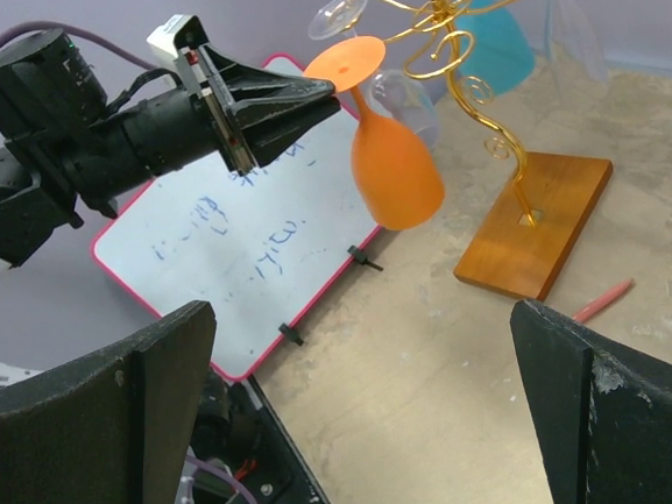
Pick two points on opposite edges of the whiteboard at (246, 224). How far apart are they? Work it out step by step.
Actual size ≈ 40.1 cm
Endpoints: (165, 314), (348, 111)
Apparent size = sqrt((348 - 165)^2 + (314 - 111)^2) = 273 px
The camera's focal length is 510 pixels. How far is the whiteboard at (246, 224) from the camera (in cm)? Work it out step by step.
Depth = focal length * actual size / apparent size = 510 * 40.1 / 273 = 74.9 cm
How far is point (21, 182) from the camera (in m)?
0.364
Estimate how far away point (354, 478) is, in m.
0.584
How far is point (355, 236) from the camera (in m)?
0.756
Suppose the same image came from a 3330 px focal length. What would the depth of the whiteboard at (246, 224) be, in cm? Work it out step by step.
Depth = focal length * actual size / apparent size = 3330 * 40.1 / 273 = 489.1 cm
